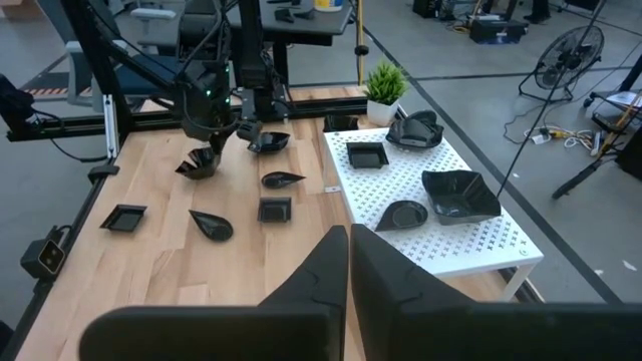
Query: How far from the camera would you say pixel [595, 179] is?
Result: 215.2cm
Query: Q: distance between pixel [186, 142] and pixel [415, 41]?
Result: 400.6cm
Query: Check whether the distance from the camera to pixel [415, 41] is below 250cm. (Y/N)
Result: N
